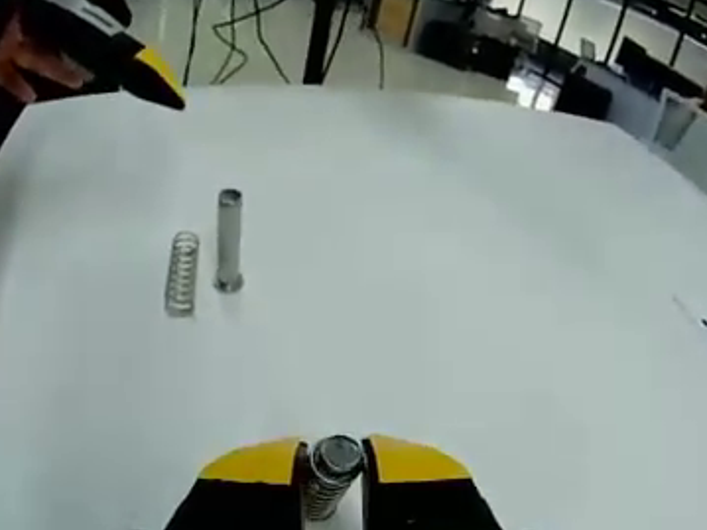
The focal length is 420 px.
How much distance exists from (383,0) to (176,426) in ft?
17.212

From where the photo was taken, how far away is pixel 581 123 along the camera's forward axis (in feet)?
2.529

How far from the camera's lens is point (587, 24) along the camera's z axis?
4.086 meters

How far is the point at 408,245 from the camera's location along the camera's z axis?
0.288 m

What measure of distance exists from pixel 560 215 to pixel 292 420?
1.113 feet

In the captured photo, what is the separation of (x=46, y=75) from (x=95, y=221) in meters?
0.117

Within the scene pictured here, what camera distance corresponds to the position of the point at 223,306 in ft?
0.695

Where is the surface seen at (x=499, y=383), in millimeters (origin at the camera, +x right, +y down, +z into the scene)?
(80, 63, 210)

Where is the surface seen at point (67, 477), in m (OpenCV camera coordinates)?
(-0.112, 0.086, 0.122)

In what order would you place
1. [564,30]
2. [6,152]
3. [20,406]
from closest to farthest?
[20,406] < [6,152] < [564,30]

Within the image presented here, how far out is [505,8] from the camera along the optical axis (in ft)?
15.465

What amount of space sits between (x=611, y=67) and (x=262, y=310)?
4844 millimetres

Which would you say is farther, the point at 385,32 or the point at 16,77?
the point at 385,32

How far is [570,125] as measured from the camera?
0.715 m

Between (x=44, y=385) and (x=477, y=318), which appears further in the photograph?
(x=477, y=318)

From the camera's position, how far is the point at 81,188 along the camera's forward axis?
0.862 ft

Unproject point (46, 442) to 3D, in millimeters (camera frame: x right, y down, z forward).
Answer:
(-128, 76, 129)

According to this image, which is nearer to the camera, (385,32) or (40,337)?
(40,337)

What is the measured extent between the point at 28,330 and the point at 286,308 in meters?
0.142

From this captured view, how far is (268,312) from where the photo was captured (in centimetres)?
21.6

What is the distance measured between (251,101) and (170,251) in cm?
27.6

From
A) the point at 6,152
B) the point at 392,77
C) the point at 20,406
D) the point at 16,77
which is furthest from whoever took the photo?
the point at 392,77

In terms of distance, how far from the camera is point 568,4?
4.170 metres
